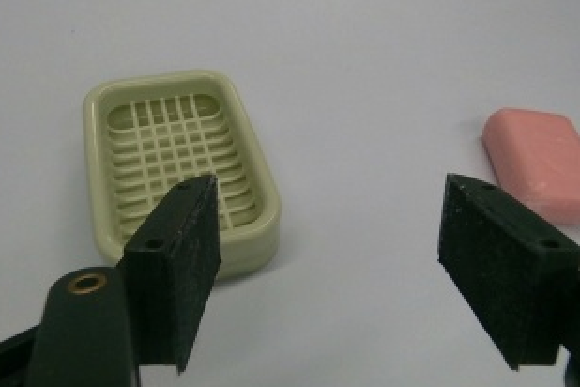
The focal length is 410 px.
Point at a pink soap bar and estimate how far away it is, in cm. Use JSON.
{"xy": [549, 173], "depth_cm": 23.2}
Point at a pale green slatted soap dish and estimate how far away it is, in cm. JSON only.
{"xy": [169, 132], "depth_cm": 23.4}
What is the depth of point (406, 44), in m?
0.348
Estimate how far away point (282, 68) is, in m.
0.308
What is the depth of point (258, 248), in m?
0.190
